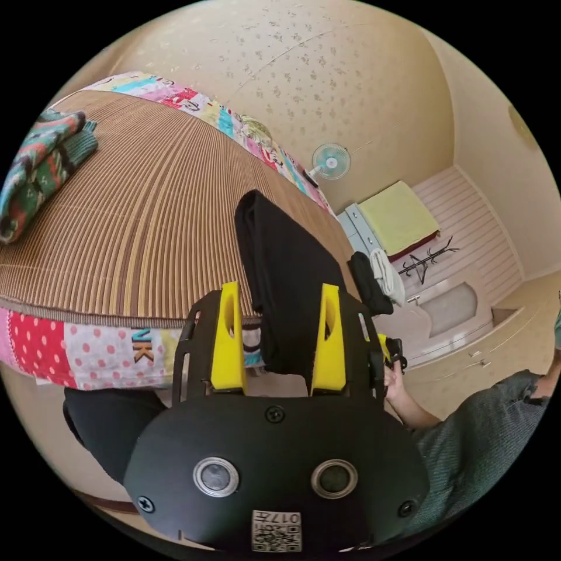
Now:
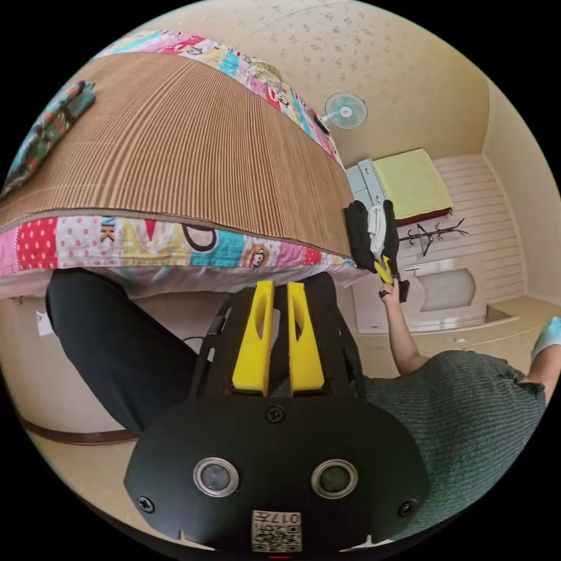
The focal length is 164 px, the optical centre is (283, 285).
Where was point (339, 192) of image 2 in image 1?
[340, 245]
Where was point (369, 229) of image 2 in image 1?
[375, 275]
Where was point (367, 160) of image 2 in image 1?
[353, 205]
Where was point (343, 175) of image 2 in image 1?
[339, 227]
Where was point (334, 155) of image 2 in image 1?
[327, 208]
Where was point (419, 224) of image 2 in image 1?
[411, 254]
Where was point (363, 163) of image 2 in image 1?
[349, 208]
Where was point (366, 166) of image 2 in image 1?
[353, 210]
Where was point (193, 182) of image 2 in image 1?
[228, 269]
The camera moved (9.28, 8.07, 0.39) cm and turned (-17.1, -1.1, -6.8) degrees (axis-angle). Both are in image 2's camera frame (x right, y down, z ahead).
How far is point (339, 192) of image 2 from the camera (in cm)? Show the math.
In image 1: (340, 245)
Lens distortion: too large to triangulate
Depth by eye ≈ 92.5 cm
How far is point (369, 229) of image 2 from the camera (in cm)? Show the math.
In image 1: (375, 275)
Lens distortion: too large to triangulate
Depth by eye ≈ 80.5 cm
